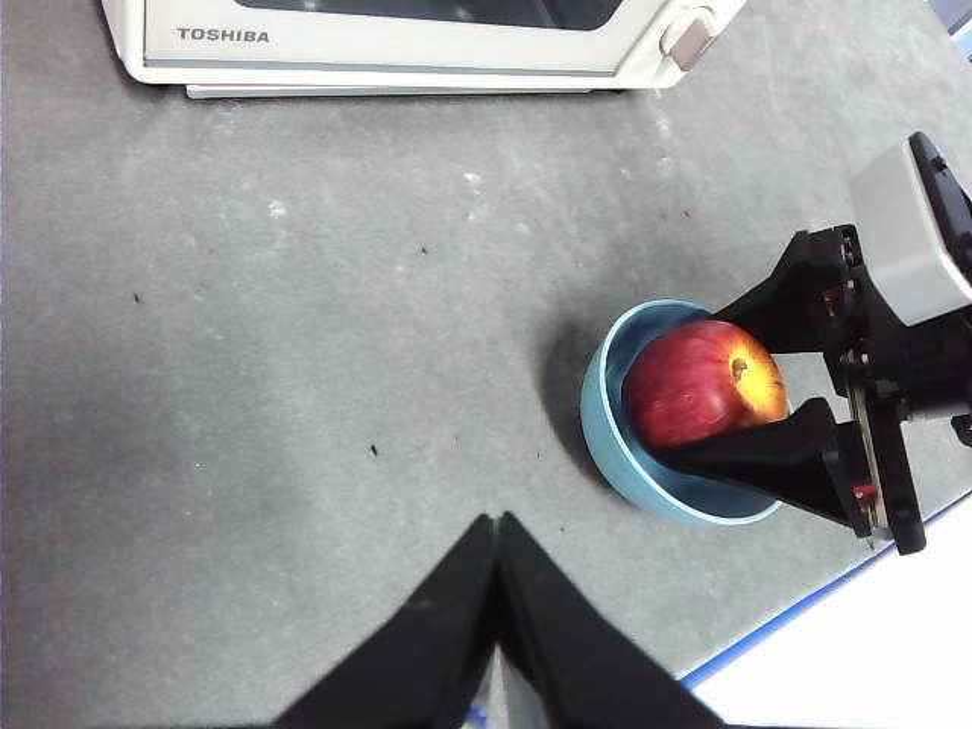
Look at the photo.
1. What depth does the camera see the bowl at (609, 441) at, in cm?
about 33.6 centimeters
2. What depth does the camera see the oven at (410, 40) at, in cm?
about 37.2 centimeters
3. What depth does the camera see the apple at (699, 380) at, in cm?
about 33.1 centimeters
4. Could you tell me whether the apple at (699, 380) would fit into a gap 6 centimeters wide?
no
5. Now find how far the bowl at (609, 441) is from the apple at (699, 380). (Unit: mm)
about 52 millimeters
